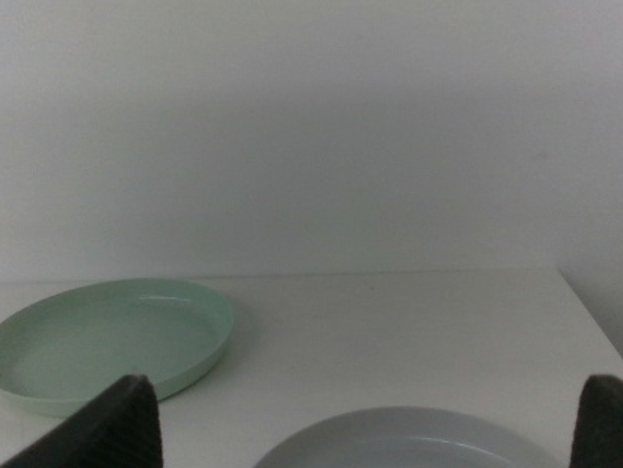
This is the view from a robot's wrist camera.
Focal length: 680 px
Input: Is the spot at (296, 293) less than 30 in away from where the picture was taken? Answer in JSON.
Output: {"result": true}
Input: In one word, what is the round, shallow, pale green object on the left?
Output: Plate
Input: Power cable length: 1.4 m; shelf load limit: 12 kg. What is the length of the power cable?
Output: 1.4 m
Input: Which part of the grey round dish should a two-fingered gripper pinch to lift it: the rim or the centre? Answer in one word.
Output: Rim
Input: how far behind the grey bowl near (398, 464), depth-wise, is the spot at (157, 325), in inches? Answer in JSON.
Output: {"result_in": 6.8}
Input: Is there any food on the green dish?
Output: No, it's empty.
